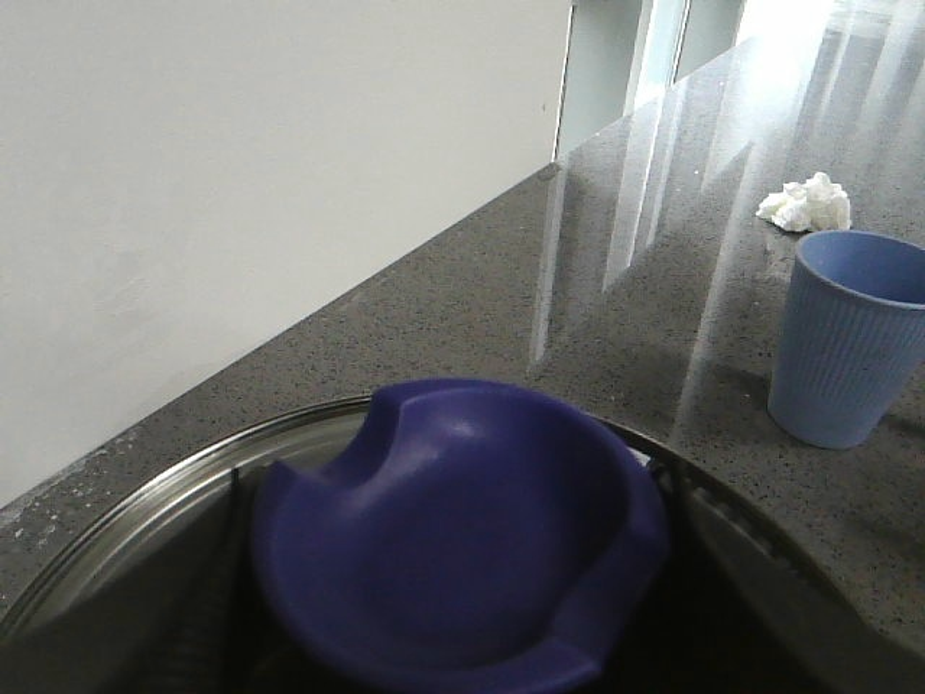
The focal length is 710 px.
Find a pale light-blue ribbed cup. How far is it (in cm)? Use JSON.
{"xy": [853, 326], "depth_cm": 34.8}
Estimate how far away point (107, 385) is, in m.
0.360
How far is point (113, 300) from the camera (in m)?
0.348
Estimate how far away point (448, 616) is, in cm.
10.6
